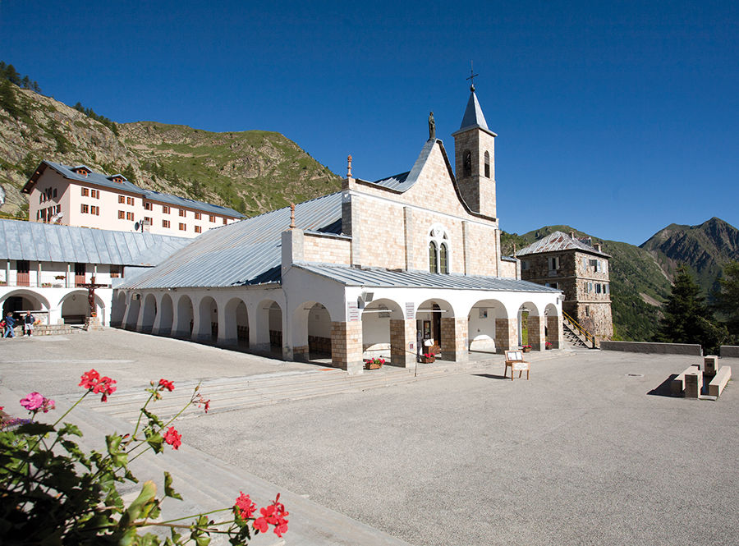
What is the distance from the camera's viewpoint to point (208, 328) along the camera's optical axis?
24438mm

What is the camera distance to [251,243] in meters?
26.8

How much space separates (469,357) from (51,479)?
20705mm

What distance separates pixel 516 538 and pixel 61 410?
8329 mm

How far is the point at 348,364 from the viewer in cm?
1497

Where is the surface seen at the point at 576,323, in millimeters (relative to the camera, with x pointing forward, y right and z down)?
(37156, 17595, 4337)

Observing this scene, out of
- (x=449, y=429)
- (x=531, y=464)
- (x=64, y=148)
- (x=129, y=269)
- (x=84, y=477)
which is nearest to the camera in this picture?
(x=84, y=477)

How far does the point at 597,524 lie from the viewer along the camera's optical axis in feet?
17.4

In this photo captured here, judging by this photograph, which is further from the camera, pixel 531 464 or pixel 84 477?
pixel 531 464

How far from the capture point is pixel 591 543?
4871mm

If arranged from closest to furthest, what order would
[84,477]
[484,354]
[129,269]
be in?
[84,477], [484,354], [129,269]

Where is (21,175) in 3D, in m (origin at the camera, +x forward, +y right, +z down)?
(59.75, -47.64, -13.39)

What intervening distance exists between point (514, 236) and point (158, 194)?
2055 inches

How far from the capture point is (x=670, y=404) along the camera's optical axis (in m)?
12.5

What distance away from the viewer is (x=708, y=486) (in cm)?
652

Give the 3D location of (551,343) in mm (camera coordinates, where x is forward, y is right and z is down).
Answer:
(27297, 11384, 4420)

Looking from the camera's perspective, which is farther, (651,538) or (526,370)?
(526,370)

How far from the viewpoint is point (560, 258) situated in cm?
4244

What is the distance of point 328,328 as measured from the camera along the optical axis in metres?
20.4

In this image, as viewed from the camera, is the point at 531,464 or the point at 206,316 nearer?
the point at 531,464

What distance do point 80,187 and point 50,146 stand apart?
101ft

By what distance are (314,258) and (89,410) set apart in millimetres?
10043

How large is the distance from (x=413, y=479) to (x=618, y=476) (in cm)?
325
